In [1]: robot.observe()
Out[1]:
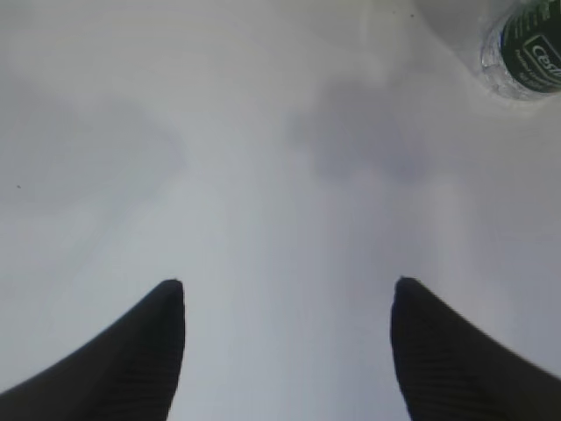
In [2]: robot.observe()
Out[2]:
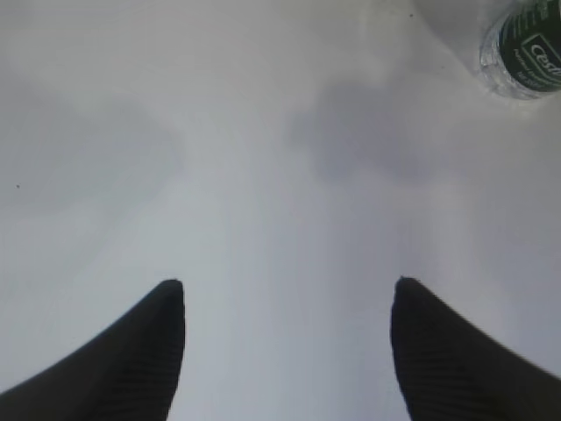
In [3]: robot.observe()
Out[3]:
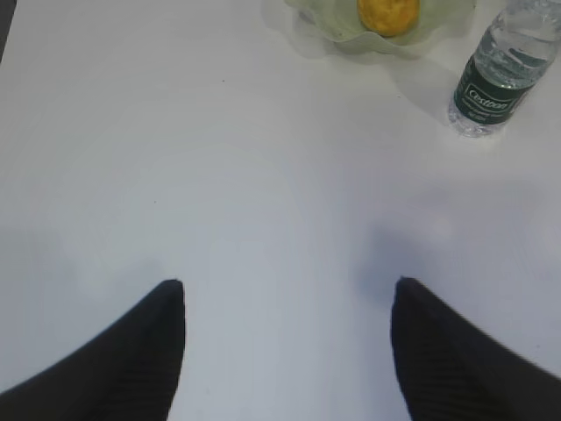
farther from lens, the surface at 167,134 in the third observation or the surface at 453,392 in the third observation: the surface at 167,134 in the third observation
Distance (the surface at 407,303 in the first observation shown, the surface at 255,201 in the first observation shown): 19cm
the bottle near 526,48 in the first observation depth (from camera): 25cm
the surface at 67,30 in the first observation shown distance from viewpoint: 28cm
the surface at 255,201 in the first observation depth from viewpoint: 28cm
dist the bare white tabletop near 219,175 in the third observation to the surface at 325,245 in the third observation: 13cm
